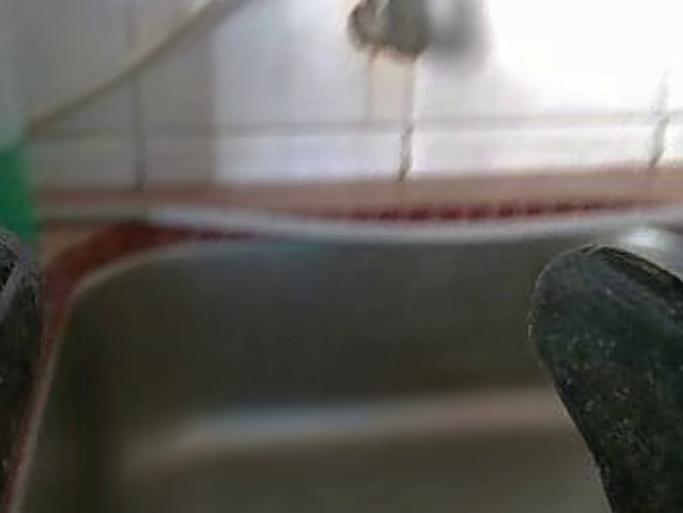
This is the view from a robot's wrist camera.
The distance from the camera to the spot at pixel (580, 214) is 50.8 cm.
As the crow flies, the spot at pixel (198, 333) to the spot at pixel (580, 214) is 24.9 cm.
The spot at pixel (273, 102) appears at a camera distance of 52.6 cm.
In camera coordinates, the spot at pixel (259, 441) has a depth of 50.1 cm.
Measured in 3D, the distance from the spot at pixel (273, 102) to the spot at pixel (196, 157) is 6.4 cm.
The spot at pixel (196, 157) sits 52.6 cm from the camera.
